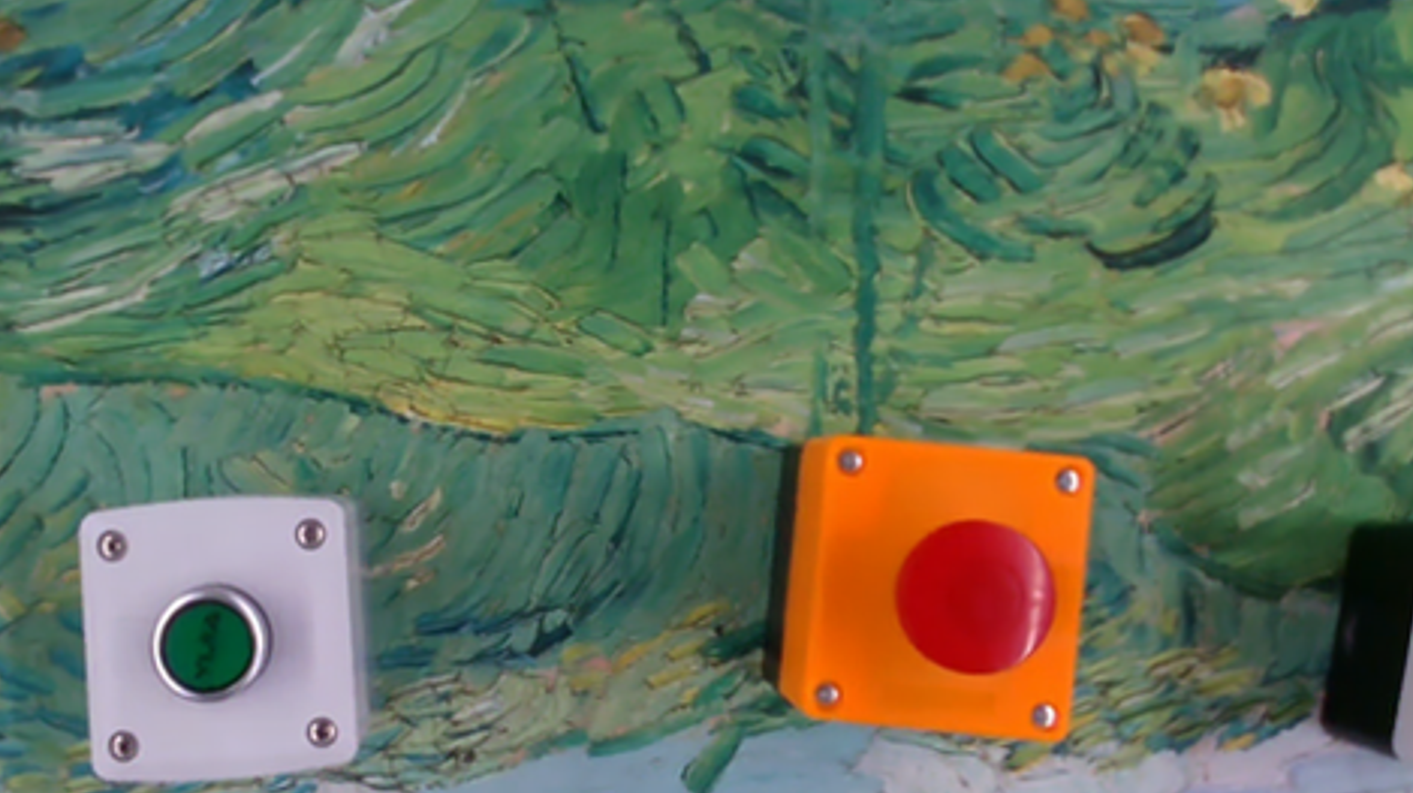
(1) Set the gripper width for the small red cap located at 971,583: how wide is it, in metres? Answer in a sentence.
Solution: From the image, the width of the small red cap located at 971,583 is estimated at 0.039 metres.
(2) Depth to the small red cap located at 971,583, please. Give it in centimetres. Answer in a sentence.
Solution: The small red cap located at 971,583 sits 34.9 centimetres from the camera.
